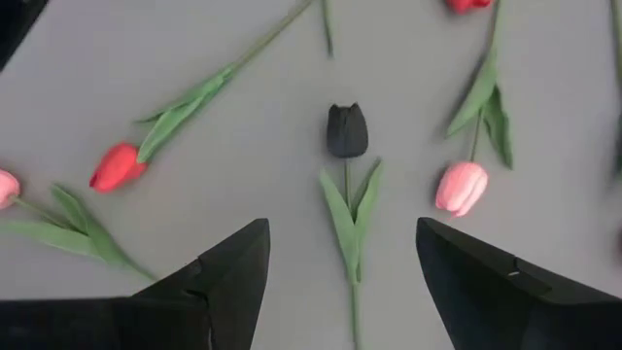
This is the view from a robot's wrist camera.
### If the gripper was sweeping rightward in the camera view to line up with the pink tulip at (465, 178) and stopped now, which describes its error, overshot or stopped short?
stopped short

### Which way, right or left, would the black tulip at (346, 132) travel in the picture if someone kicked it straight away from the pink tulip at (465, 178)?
left

